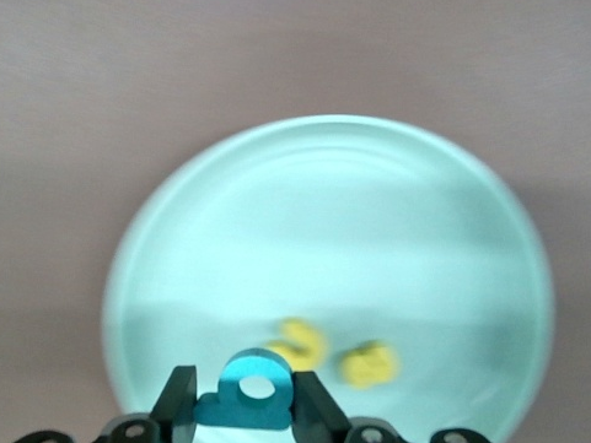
1. Between the green plate seen at (353, 209) and point (124, 212), what's the distance?
That's roughly 4.3 in.
2. closer to camera: point (340, 442) or point (208, 227)?
Point (340, 442), I think.
3. Compute the depth of the green plate seen at (353, 209) in camera coordinates.
Estimated at 8.8 in.
